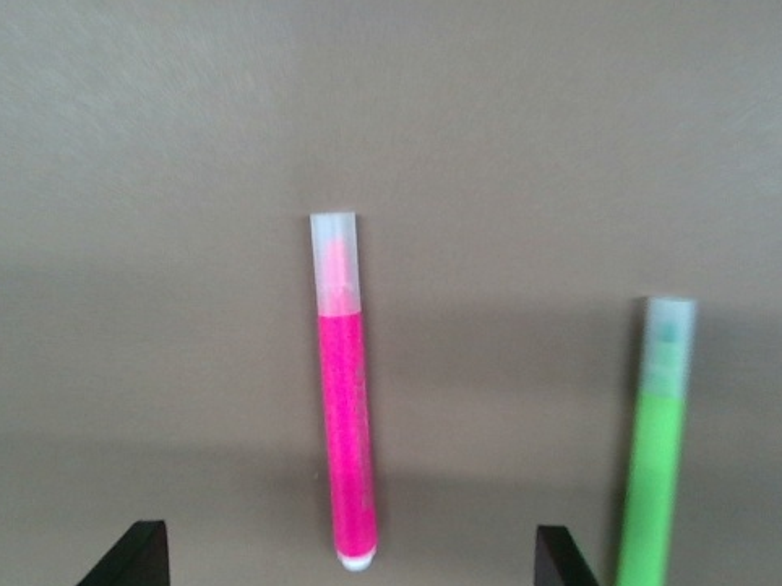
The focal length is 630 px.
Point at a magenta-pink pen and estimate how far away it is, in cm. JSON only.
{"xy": [339, 314], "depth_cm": 21.5}
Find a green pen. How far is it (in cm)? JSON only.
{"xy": [667, 317], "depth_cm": 21.7}
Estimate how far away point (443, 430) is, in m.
0.232
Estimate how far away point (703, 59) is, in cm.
21.1
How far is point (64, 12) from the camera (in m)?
0.208
